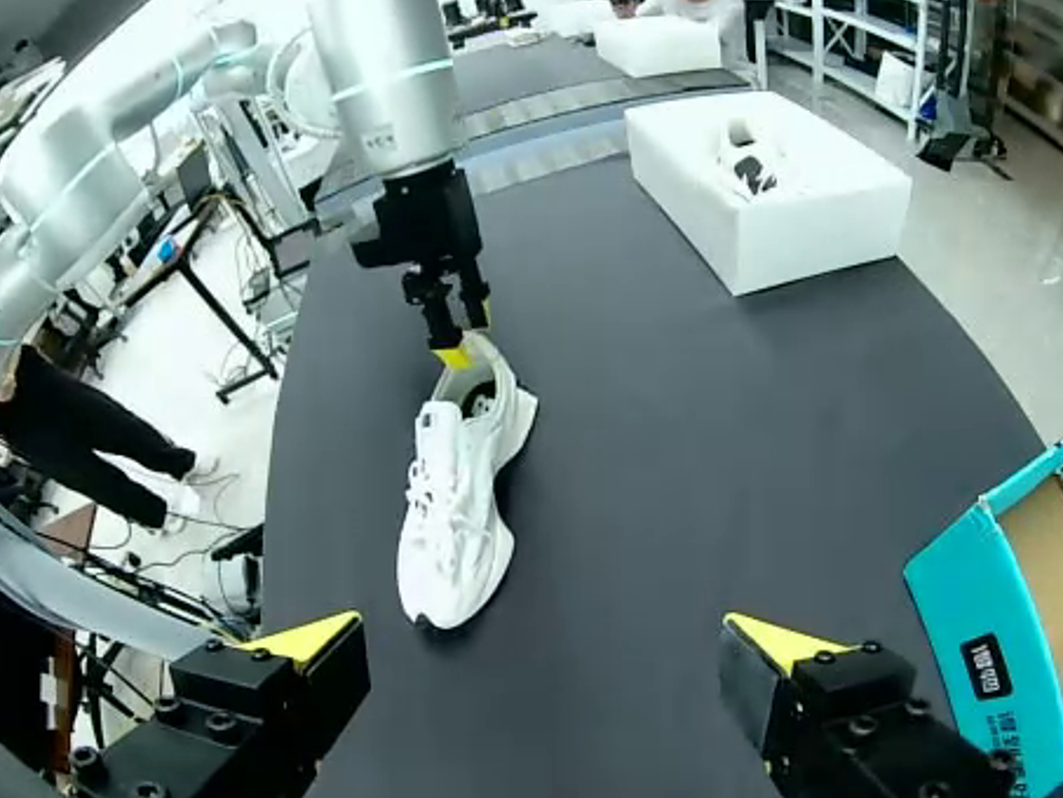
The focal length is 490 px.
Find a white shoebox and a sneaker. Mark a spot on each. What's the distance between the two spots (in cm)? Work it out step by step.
White shoebox: pixel (834, 207), depth ≈ 48.8 cm
Sneaker: pixel (475, 423), depth ≈ 46.8 cm
Offset across the image ≈ 50.9 cm
Depth offset = 48.8 - 46.8 = 2.0 cm
Distance = sqrt(offset across the image^2 + depth offset^2) = sqrt(50.9^2 + 2.0^2) = 50.9 cm
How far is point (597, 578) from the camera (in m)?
0.446
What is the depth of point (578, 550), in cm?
46.6
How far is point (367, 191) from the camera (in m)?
1.152
